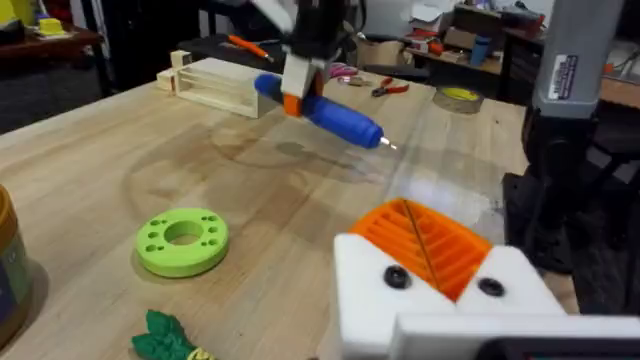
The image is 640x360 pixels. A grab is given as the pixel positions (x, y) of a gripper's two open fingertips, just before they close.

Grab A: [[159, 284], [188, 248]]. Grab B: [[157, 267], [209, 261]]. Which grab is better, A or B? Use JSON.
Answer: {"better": "A", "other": "too_narrow"}

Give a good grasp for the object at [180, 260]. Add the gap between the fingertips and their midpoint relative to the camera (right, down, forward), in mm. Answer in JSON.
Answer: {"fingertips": [[157, 295], [187, 241]], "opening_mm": 70, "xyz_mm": [-139, 80, 352]}

